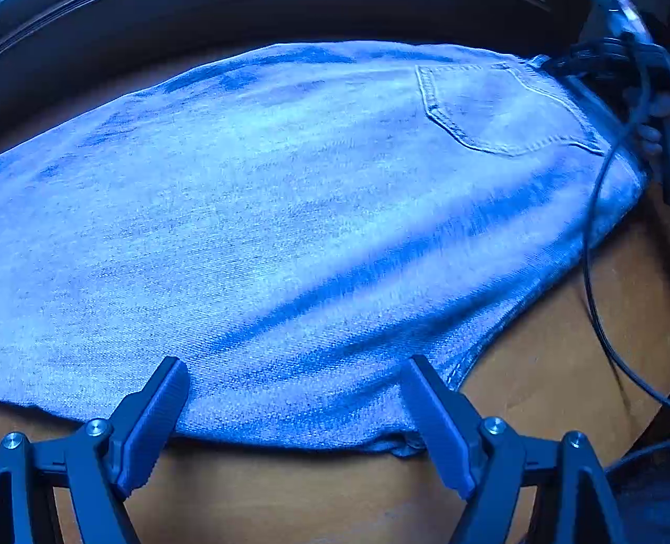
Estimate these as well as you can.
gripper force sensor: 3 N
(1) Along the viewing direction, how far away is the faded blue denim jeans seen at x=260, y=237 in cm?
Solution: About 15.0 cm from the camera.
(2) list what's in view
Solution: Jeans, gripper fingers, brown surface, black cable, dark device
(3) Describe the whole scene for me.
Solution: A pair of light blue jeans is laid out on a brown wooden-looking surface, with a back pocket showing near the upper right. Two dark gripper fingers reach in from the bottom edge. At the right there's a dark device with a black cable hanging across the view.
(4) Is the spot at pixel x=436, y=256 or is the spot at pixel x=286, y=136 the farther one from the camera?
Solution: The spot at pixel x=286, y=136 is the farther one.
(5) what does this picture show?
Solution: A wrist or gripper camera view of blue denim jeans spread on a brown surface, with the gripper's two fingers in front of them.
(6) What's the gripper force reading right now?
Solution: 3 N
